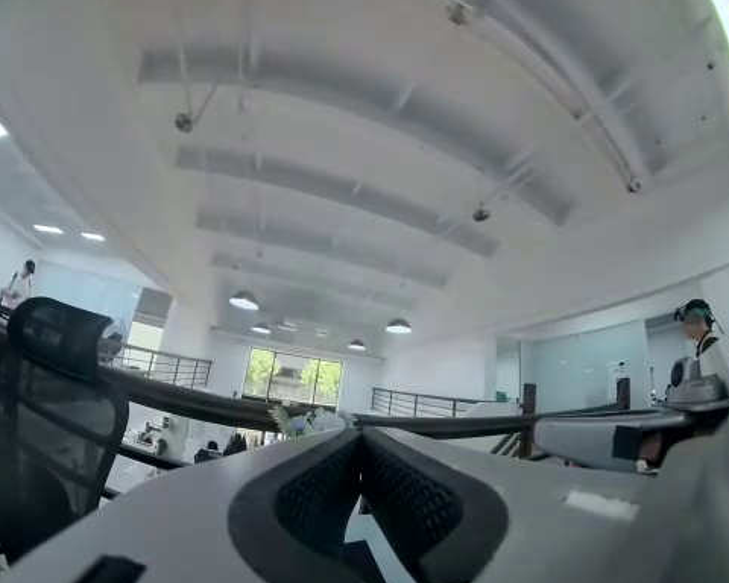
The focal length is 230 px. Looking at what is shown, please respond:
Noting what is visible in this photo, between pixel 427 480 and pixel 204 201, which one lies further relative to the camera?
pixel 204 201

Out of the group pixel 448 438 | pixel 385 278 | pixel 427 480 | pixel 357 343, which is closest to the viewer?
pixel 427 480

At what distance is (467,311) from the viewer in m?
4.313

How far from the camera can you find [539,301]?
297.4 cm

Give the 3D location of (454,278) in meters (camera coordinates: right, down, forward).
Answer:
(1.940, -0.294, 4.756)

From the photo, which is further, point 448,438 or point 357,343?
point 357,343

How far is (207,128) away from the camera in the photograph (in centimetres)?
231.8

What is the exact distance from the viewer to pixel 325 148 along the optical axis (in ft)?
8.842

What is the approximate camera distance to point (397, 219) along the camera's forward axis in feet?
11.704

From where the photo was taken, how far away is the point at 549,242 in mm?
2961

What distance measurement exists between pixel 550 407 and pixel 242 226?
282.49 inches

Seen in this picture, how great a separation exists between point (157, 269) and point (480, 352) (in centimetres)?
635.4

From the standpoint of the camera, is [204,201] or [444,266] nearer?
[204,201]

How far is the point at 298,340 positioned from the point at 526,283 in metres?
5.902

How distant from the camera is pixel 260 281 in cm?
557.8

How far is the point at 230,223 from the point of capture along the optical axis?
13.374ft

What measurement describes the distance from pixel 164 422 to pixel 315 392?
4.414 m

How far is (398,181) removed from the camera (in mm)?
3063

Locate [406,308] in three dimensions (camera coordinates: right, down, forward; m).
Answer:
(1.105, 0.457, 5.982)

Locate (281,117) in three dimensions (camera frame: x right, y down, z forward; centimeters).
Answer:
(-95.8, -206.6, 229.2)

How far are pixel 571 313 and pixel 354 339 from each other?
18.456 ft

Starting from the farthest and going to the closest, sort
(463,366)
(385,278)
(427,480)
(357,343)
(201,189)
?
(357,343), (385,278), (463,366), (201,189), (427,480)

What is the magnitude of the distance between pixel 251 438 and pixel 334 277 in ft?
15.789
